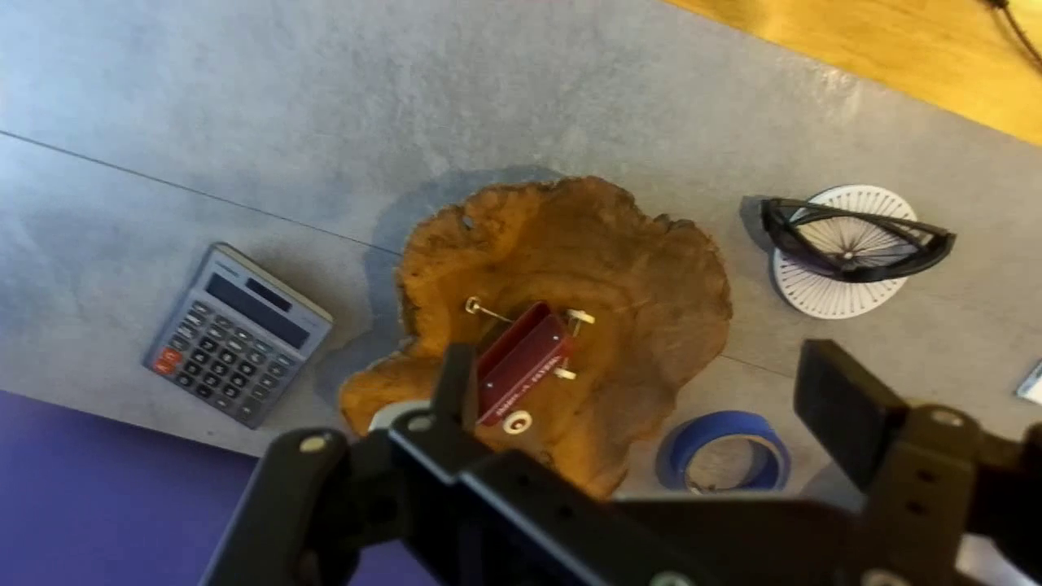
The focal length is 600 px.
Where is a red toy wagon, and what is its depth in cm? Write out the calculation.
Location: (521, 367)
Endpoints: (522, 431), (530, 307)
Apparent size = sqrt((530 - 522)^2 + (431 - 307)^2) = 124 px
Actual size: about 9.6 cm
Distance from the camera = focal length * actual size / apparent size = 600 * 9.6 / 124 = 46.5 cm
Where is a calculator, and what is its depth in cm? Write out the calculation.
Location: (240, 334)
Endpoints: (180, 301), (297, 372)
Apparent size = sqrt((297 - 180)^2 + (372 - 301)^2) = 137 px
Actual size: about 10.1 cm
Distance from the camera = focal length * actual size / apparent size = 600 * 10.1 / 137 = 44.2 cm
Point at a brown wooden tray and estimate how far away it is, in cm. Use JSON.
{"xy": [651, 284], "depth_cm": 43.7}
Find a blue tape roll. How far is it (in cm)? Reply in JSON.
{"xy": [728, 422], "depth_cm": 50.1}
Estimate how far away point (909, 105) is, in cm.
41.2
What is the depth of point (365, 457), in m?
0.113
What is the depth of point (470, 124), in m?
0.417
